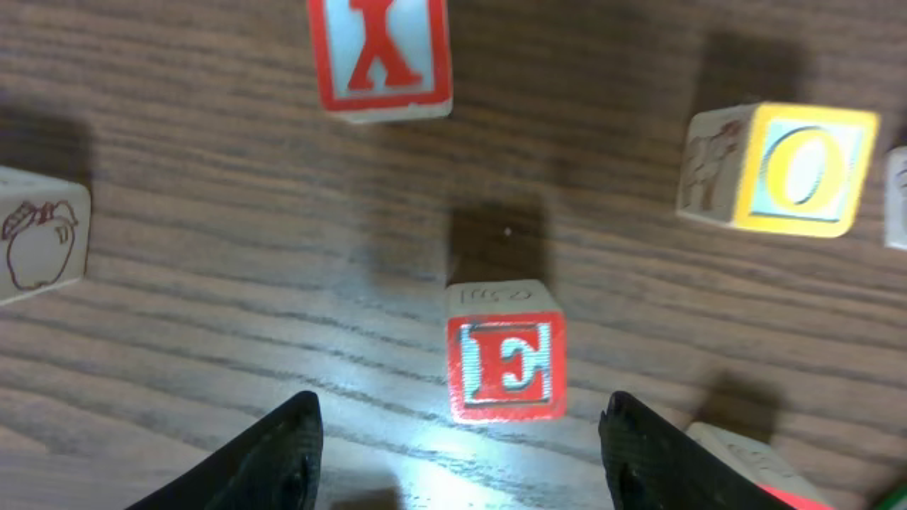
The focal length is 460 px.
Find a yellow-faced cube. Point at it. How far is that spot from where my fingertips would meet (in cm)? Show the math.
Where the fingertips would meet: pixel (452, 418), depth ≈ 9.5 cm
Yellow-faced cube: pixel (775, 155), depth ≈ 10.7 cm
Ahead = object depth - fingertip depth = 10.7 - 9.5 = 1.2 cm
Right of the fingertips ≈ 7.6 cm
Down from the fingertips ≈ -5.7 cm
Total distance = √(ahead² + right² + down²) = √(1.2² + 7.6² + (-5.7)²) = 9.6 cm
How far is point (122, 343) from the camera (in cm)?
14.7
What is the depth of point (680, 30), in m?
0.129
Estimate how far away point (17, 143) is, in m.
0.134
